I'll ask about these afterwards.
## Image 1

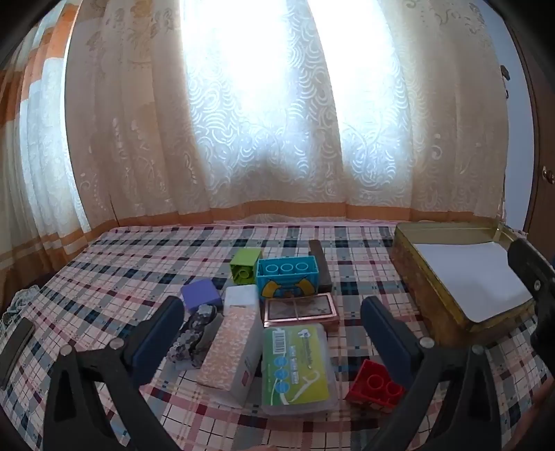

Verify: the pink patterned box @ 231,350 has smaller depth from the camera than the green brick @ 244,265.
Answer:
Yes
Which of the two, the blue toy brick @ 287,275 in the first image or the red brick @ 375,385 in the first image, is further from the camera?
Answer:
The blue toy brick
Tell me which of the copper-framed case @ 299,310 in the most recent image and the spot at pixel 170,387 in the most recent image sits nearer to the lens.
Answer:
The spot at pixel 170,387 in the most recent image
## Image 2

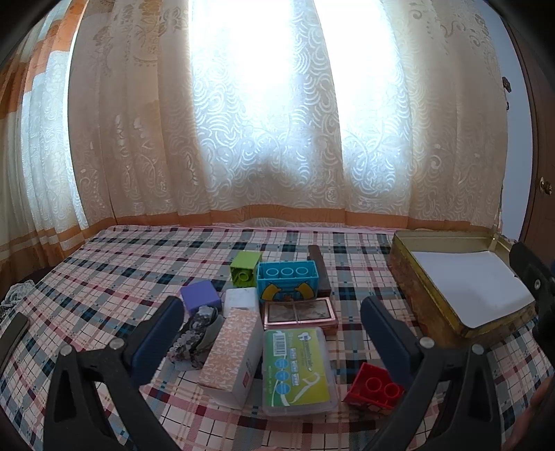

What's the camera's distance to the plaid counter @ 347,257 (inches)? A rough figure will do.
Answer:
12 in
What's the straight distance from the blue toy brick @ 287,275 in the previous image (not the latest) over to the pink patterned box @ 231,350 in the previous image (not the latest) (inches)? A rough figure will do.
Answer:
4 in
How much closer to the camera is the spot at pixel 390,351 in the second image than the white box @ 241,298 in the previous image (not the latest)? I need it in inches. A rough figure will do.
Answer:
6 in
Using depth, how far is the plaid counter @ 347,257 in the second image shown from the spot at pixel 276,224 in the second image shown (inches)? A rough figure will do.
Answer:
7 in
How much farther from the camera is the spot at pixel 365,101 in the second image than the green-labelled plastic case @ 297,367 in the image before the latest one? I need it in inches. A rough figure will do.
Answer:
6 in
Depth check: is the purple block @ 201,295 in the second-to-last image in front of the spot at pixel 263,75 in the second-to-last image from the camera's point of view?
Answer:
Yes
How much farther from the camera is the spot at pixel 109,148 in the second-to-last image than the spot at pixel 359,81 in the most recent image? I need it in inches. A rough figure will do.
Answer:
4 in
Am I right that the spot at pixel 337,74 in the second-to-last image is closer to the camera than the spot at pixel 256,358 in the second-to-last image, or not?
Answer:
No
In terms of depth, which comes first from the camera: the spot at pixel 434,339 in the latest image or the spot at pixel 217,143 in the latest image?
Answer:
The spot at pixel 434,339 in the latest image
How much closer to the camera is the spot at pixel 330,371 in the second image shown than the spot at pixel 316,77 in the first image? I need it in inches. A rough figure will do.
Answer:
5 in
